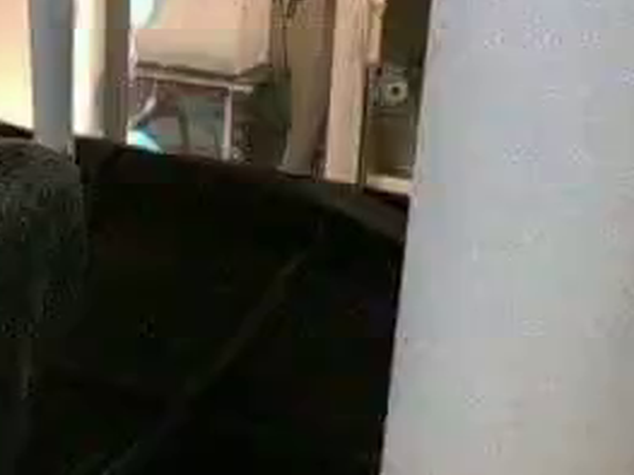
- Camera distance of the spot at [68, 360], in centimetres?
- 52.4cm
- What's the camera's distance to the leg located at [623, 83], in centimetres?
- 8.8cm
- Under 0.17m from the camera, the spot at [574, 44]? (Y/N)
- Y
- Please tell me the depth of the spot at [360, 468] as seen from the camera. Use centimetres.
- 46.0cm
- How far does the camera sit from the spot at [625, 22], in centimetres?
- 8.5cm
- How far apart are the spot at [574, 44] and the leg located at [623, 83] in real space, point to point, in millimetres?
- 6mm
